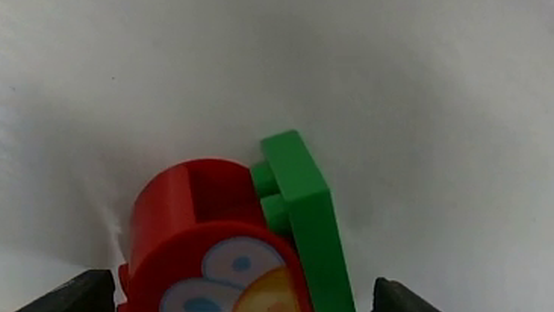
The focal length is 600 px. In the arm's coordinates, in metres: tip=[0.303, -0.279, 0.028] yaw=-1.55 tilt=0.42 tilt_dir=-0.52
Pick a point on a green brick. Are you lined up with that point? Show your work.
Green brick: at (309, 253)
Going straight down, the gripper lands at: (239, 288)
Gap right in the image ≈ 0.011 m
Gap up in the image ≈ 0.021 m
Image right, in the arm's axes = (cos(yaw), sin(yaw)) = (cos(-1.55), sin(-1.55)) = (0.021, -1.000)
Image up, in the arm's axes = (-sin(yaw), cos(yaw)) = (1.000, 0.021)
Move = gap right * image right + gap up * image up = 0.011 * (0.021, -1.000) + 0.021 * (1.000, 0.021) = (0.021, -0.011) m
New position = tip + move = (0.303, -0.279) + (0.021, -0.011) = (0.324, -0.290) m
Distance to move = sqrt(0.021^2 + (-0.011)^2) = 0.024 m
Lined up (within 0.02 m)? 0.024 >= 0.02, so no
